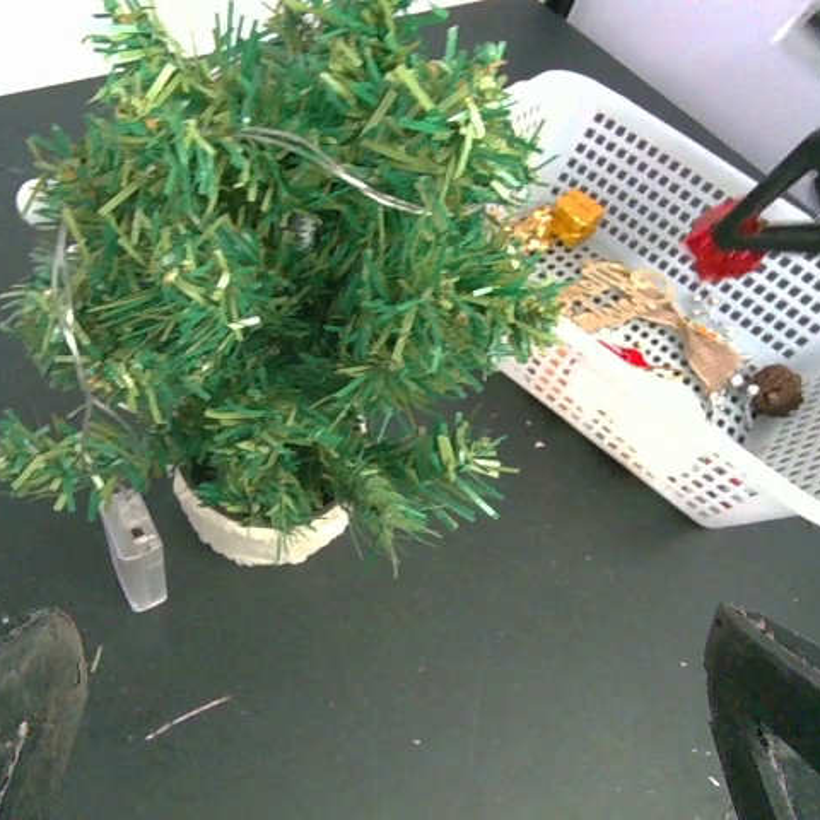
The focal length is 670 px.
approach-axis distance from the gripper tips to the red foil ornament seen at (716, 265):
33 centimeters
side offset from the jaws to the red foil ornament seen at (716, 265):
right 19 centimeters
